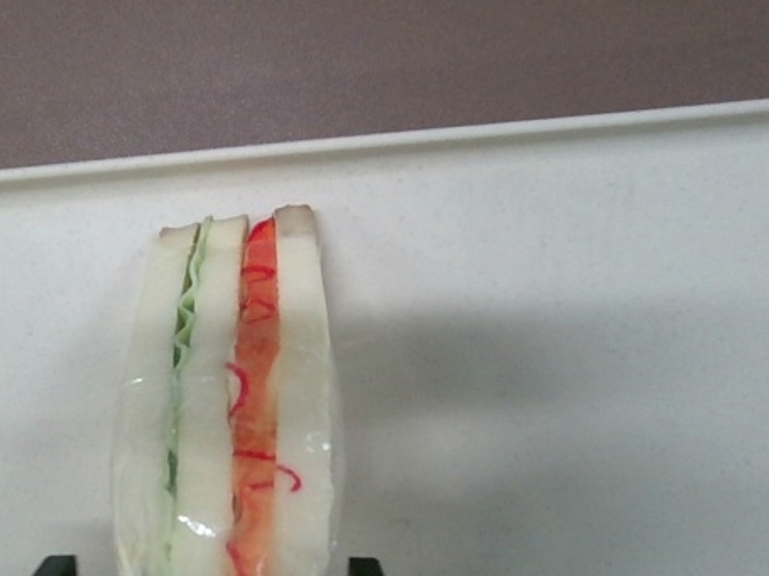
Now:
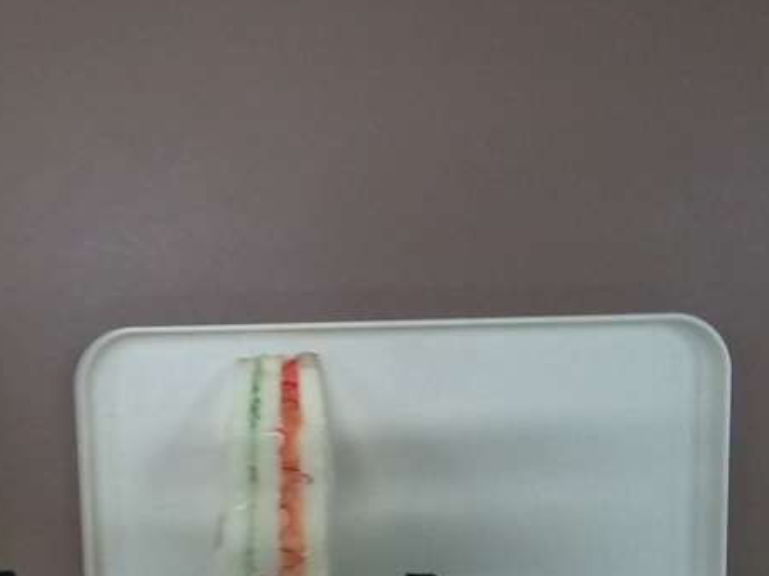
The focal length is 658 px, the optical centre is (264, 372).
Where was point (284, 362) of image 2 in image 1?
[248, 227]
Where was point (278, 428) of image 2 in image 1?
[227, 364]
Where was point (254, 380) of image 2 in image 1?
[186, 269]
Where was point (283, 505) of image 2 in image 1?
[229, 548]
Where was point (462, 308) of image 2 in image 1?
[604, 96]
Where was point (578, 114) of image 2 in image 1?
out of view
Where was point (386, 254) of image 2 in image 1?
out of view
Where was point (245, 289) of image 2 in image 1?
[163, 88]
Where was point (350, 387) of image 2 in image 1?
[380, 273]
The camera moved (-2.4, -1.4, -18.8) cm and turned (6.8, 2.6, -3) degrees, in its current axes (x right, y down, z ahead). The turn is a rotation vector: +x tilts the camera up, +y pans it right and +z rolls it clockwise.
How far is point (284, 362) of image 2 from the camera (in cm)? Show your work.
Same point in image 1: (248, 227)
Lens distortion: small
With the camera's turn undone = (248, 227) rotated by (-6.8, -2.6, 3) degrees = (224, 306)
Disparity in x = 224 - 284 = -60 px
Pixels from centre = 224 - 264 = -40 px
Depth = (focal length * move right - pixels from centre * move ahead) / disparity = (658 * (-2.4) - (-40) * (-18.8)) / (-60) = (-1579.2 - 752) / (-60) = -2331.2 / (-60) = 38.9 cm
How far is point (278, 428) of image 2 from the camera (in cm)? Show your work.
Same point in image 1: (227, 364)
Lens distortion: small
With the camera's turn undone = (227, 364) rotated by (-6.8, -2.6, 3) degrees = (195, 440)
Disparity in x = 195 - 278 = -83 px
Pixels from centre = 195 - 264 = -69 px
Depth = (focal length * move right - pixels from centre * move ahead) / disparity = (658 * (-2.4) - (-69) * (-18.8)) / (-83) = (-1579.2 - 1297.2) / (-83) = -2876.4 / (-83) = 34.7 cm
